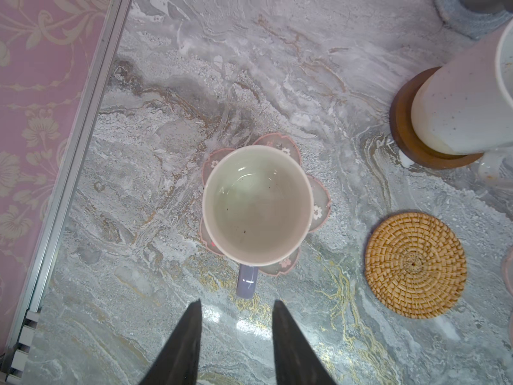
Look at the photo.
Measured across, the coiled rattan coaster comes to 10.7 centimetres.
The z-distance from the camera to the coiled rattan coaster is 24.0 centimetres.
